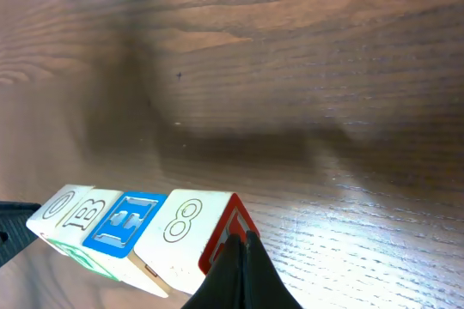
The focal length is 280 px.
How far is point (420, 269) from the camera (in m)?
0.118
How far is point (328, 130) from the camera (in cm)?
14.0
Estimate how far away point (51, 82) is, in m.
0.326
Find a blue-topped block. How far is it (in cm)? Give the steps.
Position in the image: (112, 239)
Edge pixels: (103, 251), (143, 193)
Apparent span = sqrt((143 - 103)^2 + (251 - 193)^2) = 70 px
Real span: about 2.8 cm
Distance from the camera = focal length * real span / apparent span = 280 * 2.8 / 70 = 11.2 cm
